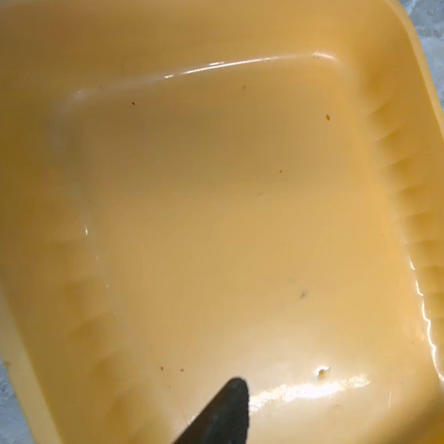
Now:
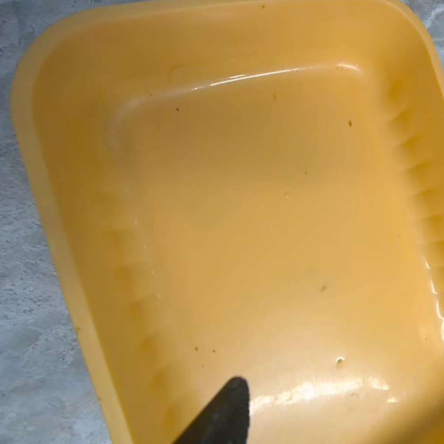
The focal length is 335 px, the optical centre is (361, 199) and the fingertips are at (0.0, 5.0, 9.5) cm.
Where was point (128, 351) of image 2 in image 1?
[77, 379]
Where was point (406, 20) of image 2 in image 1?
[385, 4]
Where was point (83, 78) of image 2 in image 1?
[12, 67]
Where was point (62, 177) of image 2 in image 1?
out of view
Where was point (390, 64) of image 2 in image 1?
[369, 53]
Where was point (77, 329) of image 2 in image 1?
[6, 363]
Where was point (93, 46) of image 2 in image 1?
[21, 28]
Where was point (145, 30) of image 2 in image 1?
[87, 10]
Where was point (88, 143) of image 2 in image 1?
[23, 142]
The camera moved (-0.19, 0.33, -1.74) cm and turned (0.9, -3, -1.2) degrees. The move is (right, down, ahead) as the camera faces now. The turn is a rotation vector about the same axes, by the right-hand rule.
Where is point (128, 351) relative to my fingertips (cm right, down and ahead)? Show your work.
Match in image 1: (77, 379)
Lens distortion: small
Without the rotation = (77, 379) rotated by (-0.9, 3, 1.2) degrees = (100, 373)
Disparity in x = 100 - 128 = -28 px
Pixels from centre = 100 - 361 = -261 px
Depth = (focal length * move right - pixels from centre * move ahead) / disparity = (335 * (-0.19) - (-261) * (-1.74)) / (-28) = (-63.65 - 454.14) / (-28) = -517.79 / (-28) = 18.5 cm
Right of the camera ≈ -12.9 cm
Down from the camera ≈ 7.8 cm
From the fingertips = (right, down, depth) - fingertips = (-12.9, 7.8, 18.5) - (0.0, 5.0, 9.5) = (-12.9, 2.8, 9.0) cm
Between the fingers? no
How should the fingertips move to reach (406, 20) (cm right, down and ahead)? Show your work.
Match in image 1: (385, 4)
Lens distortion: small
Without the rotation = (385, 4) rotated by (-0.9, 3, 1.2) degrees = (406, 11)
Disparity in y = 11 - 20 = -9 px, too small to triangulate
Estimated depth ≈ 24.4 cm
Right of the camera ≈ 3.3 cm
Down from the camera ≈ -12.3 cm
From the fingertips = (right, down, depth) - fingertips = (3.3, -12.3, 24.4) - (0.0, 5.0, 9.5) = (3.3, -17.3, 14.9) cm
Between the fingers? no
